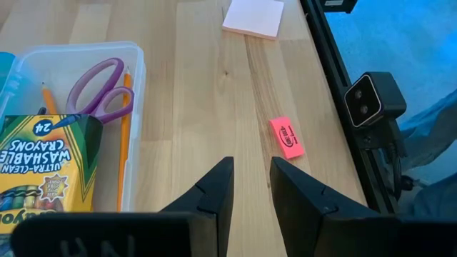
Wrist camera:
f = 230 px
If the purple-handled scissors at <96, 90> were packed so it is in the same image column as the tiny pink eraser at <286, 138>, would that mean pushing it left?
no
Suppose a hand presses on the camera-view left side of the purple-handled scissors at <96, 90> and shoves it sideways; will the purple-handled scissors at <96, 90> go away from the gripper or toward the gripper?
toward the gripper
If a rail moved the gripper sideways until it reached the tiny pink eraser at <286, 138>, would it carry the gripper left or right in the camera image?
right
After spinning the image half a turn, is the yellow-green crayon box at <39, 164> on the right-hand side?
yes
Splitting the photo down the middle, which half would be safe to throw away if the part of the yellow-green crayon box at <39, 164> is needed, right or left?
right
